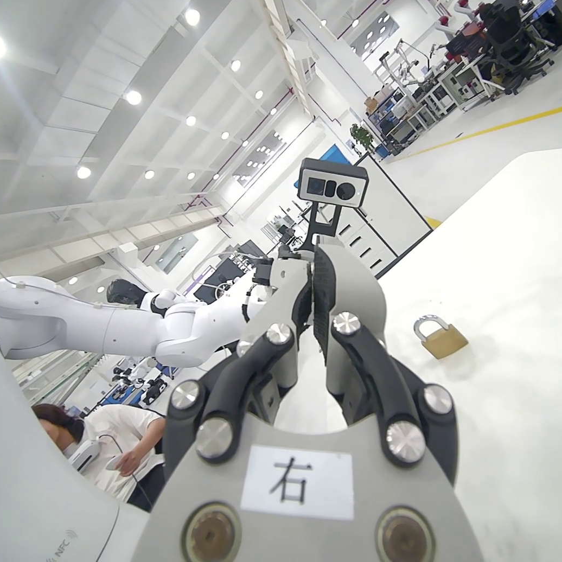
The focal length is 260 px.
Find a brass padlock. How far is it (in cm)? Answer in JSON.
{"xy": [443, 342], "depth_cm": 31.2}
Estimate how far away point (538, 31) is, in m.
3.38
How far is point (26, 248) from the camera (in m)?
3.57
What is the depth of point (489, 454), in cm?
20.3
